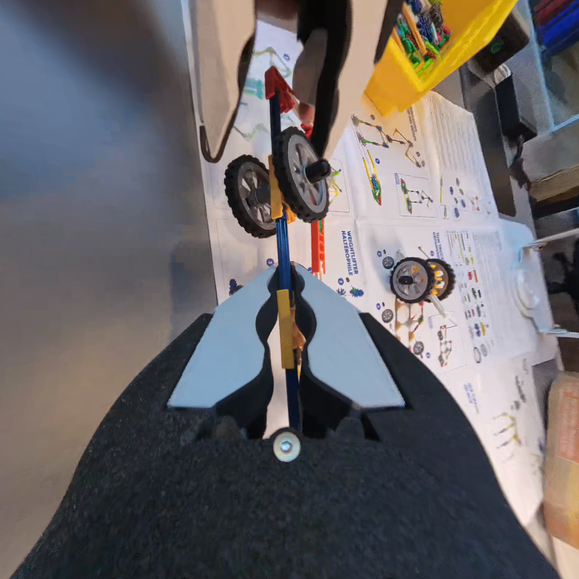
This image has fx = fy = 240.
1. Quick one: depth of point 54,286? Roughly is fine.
14 cm.
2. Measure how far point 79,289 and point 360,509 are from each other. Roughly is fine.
17 cm.
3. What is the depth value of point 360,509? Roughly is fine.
4 cm.
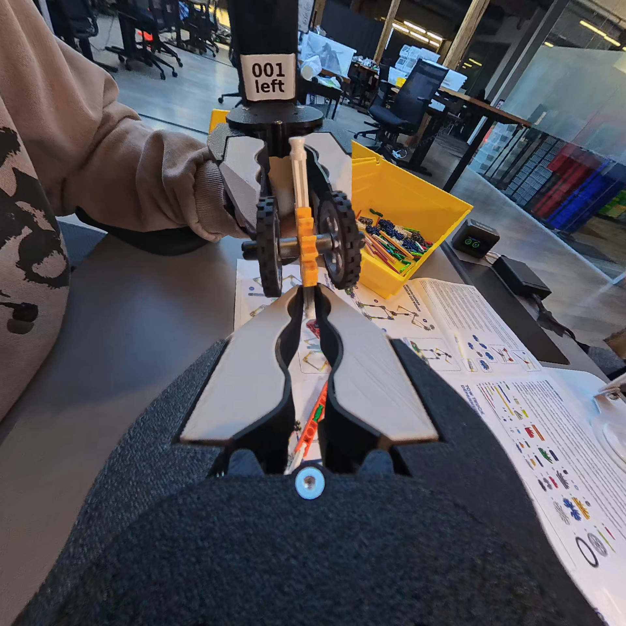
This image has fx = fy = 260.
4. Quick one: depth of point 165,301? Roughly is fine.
29 cm.
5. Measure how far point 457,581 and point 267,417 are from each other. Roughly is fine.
5 cm.
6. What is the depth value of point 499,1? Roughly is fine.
486 cm.
